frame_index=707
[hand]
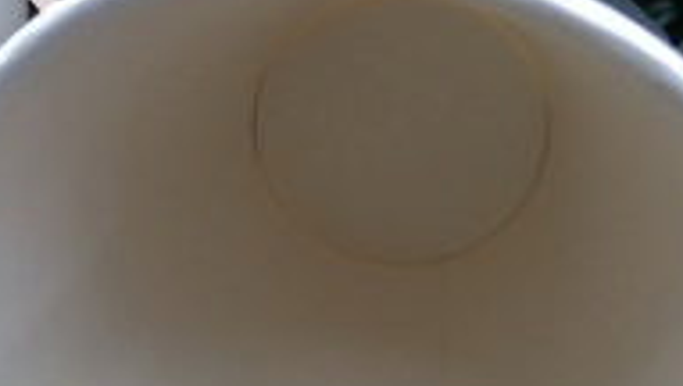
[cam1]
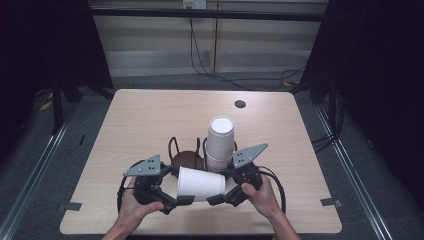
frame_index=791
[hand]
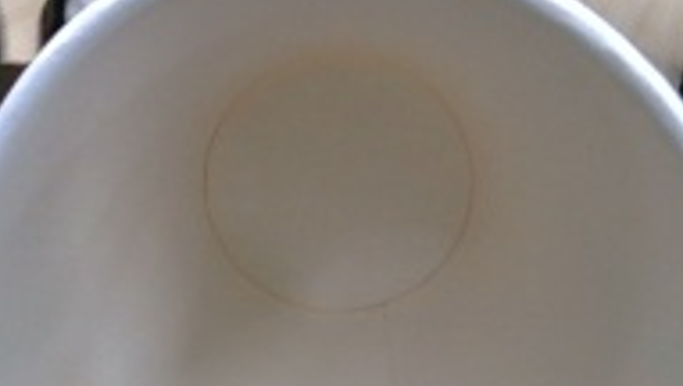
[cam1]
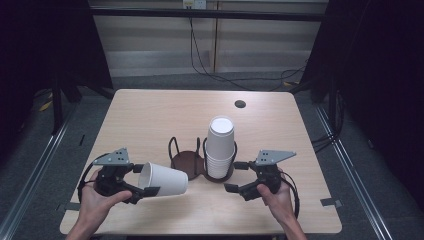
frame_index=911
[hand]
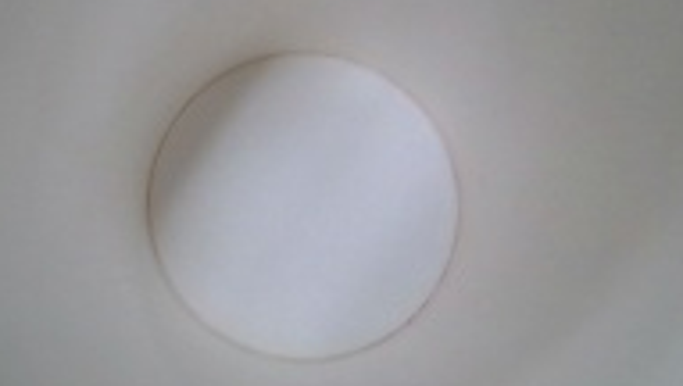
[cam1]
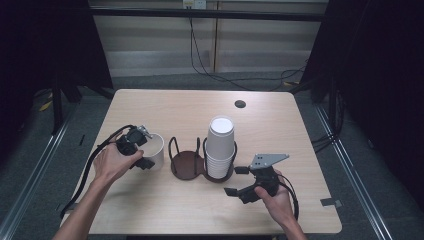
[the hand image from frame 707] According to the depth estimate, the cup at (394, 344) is 6 inches from the camera.
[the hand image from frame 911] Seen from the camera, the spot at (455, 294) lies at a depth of 5 inches.
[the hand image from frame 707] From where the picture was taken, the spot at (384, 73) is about 6 inches away.
